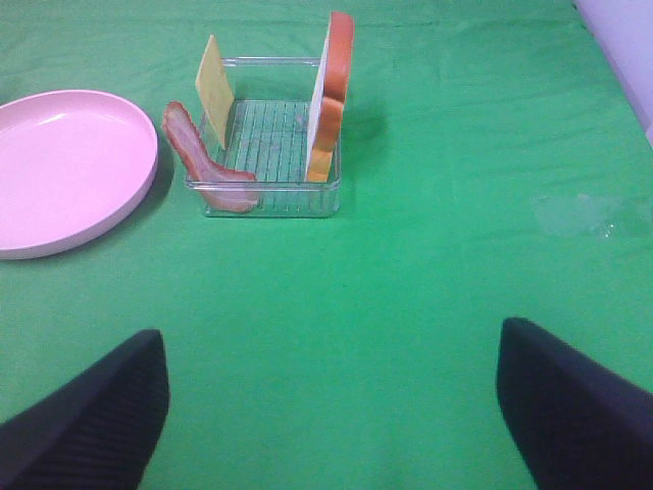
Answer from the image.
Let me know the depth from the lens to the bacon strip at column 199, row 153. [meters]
0.446
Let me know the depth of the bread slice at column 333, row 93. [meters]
0.410
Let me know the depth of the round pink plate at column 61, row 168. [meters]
0.484
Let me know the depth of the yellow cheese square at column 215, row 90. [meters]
0.512
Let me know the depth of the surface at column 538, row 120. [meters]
0.550
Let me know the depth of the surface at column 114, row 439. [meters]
0.093
